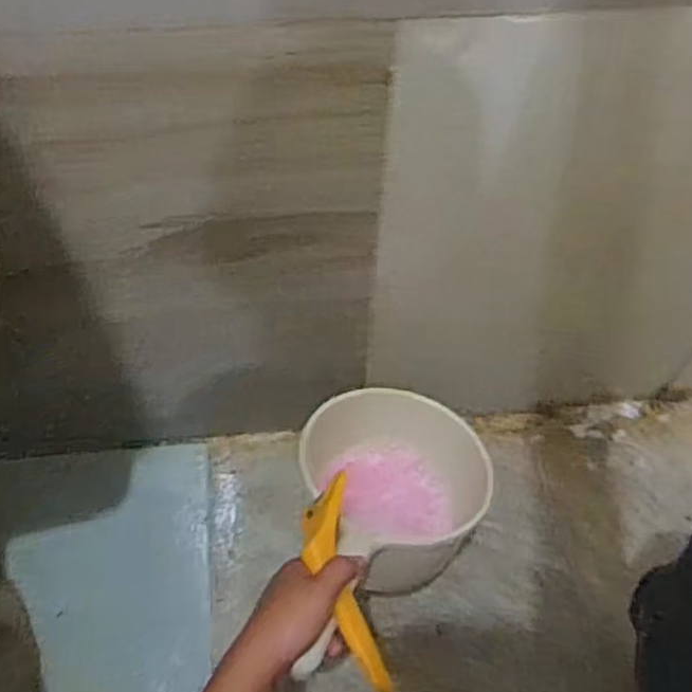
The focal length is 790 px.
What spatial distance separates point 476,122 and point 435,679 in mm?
603

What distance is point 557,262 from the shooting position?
782mm

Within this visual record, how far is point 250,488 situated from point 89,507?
18.0 centimetres

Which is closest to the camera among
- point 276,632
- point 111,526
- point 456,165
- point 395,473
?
point 276,632

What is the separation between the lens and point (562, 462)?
3.117ft

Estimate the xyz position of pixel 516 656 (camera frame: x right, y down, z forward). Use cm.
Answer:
(18.8, 34.1, 87.4)

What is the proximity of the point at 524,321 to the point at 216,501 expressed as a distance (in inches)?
15.92

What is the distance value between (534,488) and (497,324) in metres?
0.23

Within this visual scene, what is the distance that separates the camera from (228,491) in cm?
91.7

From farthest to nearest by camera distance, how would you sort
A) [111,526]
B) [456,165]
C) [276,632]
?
[111,526] > [456,165] > [276,632]

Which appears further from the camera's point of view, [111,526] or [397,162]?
[111,526]

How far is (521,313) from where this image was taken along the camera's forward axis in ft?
2.72

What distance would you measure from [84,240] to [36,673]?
470 millimetres

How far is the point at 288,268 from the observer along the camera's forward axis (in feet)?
2.30

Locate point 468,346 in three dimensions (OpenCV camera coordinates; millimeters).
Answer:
(130, 0, 837)

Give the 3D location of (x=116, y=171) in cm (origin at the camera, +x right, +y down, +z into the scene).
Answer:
(-16.4, -12.5, 56.4)

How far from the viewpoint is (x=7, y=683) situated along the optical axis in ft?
2.59

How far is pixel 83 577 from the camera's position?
86.7cm

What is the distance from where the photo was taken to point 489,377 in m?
0.89

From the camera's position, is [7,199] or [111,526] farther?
[111,526]

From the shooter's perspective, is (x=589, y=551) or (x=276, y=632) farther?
(x=589, y=551)

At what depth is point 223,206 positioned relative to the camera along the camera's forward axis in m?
0.62

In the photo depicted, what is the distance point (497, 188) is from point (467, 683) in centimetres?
54.5
